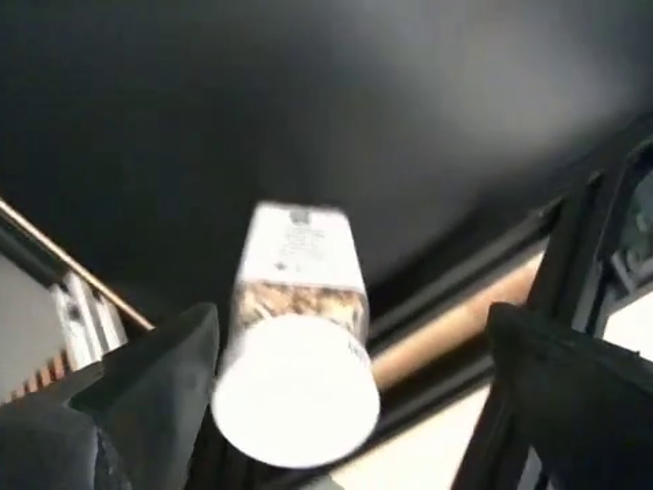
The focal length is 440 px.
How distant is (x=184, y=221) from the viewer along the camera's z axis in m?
0.203

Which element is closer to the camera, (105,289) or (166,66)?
(166,66)

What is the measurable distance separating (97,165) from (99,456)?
0.520 ft

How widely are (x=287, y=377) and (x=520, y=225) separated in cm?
14.3

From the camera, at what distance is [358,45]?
0.568 ft

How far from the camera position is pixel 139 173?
19.2 cm

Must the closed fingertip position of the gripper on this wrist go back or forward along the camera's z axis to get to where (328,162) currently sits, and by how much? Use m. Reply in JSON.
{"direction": "forward", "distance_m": 0.085}

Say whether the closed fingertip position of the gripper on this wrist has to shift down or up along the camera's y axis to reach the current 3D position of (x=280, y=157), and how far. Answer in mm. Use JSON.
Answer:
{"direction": "up", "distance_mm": 58}

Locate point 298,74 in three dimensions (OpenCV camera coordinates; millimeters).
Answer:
(-11, -68, 177)

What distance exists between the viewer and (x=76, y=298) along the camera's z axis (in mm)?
212

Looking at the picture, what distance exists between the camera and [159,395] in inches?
3.08

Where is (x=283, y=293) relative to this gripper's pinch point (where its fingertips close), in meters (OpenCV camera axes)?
(-0.020, -0.007, 0.011)

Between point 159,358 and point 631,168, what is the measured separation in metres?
0.189

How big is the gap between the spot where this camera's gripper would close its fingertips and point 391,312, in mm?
115

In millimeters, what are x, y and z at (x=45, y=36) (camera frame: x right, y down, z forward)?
(-107, -80, 166)

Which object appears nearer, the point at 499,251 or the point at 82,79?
the point at 82,79

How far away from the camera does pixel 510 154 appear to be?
0.643 ft

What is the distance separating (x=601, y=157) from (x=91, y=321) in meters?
0.243

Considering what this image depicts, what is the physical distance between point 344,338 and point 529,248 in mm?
131

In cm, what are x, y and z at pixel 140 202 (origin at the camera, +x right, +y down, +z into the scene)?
(-8.4, -1.9, 19.8)

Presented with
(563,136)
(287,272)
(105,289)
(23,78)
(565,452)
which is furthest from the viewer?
(105,289)

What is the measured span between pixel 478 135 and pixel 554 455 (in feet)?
0.457

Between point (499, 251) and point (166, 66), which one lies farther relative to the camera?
point (499, 251)

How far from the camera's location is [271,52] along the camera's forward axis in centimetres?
17.3

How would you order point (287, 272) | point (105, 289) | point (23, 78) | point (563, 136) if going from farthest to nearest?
point (105, 289) > point (563, 136) > point (23, 78) > point (287, 272)

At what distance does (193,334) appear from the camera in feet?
0.303

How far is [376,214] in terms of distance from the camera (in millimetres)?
206
